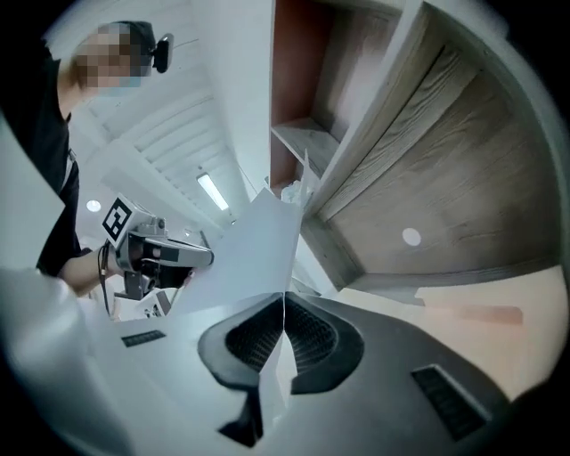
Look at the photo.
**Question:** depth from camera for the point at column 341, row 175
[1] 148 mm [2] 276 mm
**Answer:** 2

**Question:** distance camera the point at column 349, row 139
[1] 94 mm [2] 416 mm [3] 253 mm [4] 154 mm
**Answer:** 4

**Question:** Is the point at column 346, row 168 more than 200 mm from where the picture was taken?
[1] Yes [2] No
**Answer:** 1

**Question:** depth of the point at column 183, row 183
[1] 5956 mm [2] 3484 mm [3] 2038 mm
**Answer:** 3

